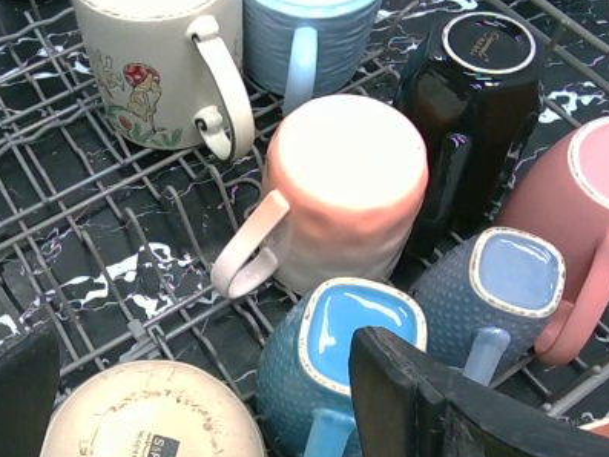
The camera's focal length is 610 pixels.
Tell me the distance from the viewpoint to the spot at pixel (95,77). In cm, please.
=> Looks like 38.3 centimeters.
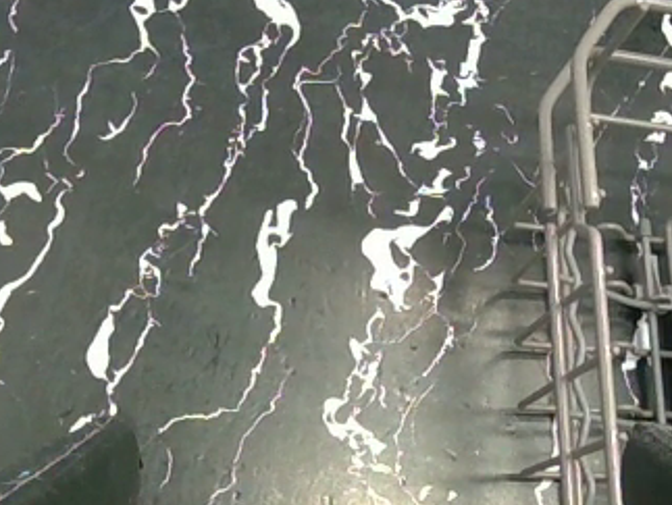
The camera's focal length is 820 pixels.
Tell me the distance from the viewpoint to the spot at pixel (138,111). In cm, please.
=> Looks like 38.0 centimeters.
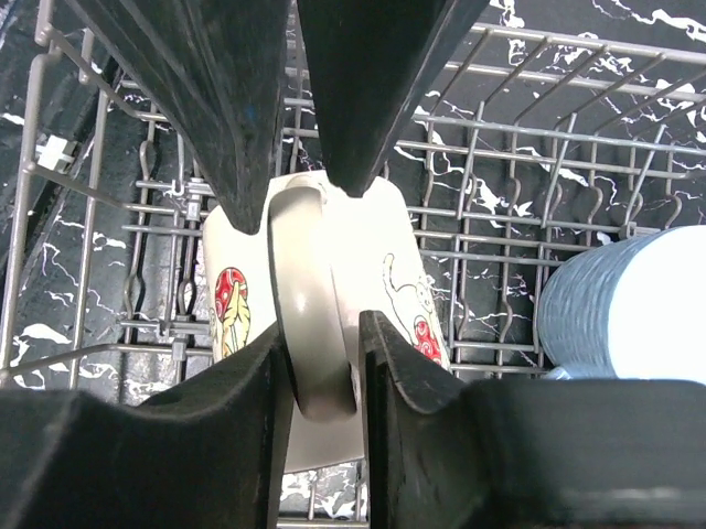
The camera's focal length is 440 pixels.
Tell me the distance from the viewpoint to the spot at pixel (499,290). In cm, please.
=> Looks like 29.1 centimeters.
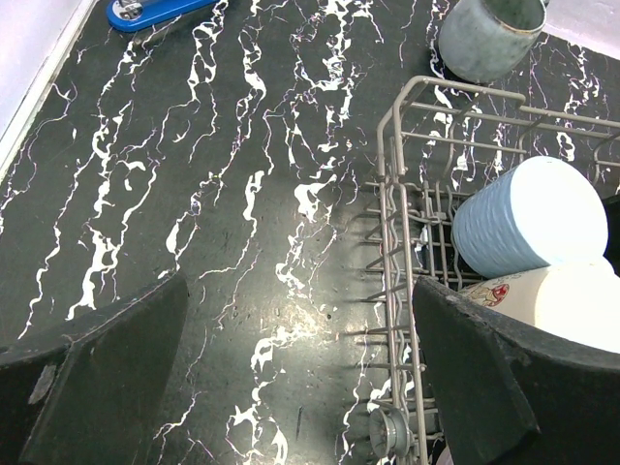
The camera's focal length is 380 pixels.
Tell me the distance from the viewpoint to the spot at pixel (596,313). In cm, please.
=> Looks like 25.3 centimeters.
